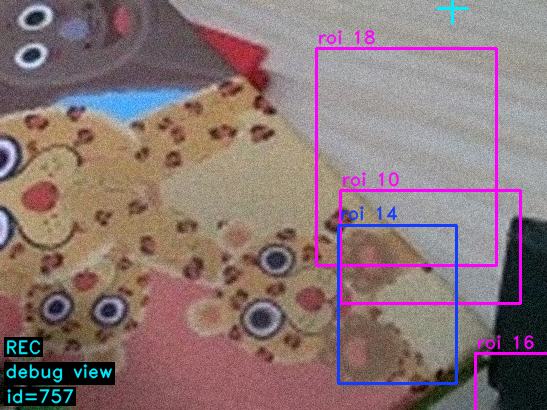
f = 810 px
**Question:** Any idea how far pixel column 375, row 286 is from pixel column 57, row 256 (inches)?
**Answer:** ~1.7 in

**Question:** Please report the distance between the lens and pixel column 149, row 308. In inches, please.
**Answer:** ~4.1 in

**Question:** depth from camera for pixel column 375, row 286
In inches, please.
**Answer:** ~4.0 in

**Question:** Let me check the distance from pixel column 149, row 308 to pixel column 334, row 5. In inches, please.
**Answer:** ~3.9 in

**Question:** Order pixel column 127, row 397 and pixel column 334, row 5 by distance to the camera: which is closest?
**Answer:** Pixel column 127, row 397

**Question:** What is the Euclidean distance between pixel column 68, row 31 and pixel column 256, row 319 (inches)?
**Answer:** ~3.2 in

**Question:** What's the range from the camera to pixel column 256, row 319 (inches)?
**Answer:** ~3.9 in

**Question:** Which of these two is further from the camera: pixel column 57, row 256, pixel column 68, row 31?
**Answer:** Pixel column 68, row 31

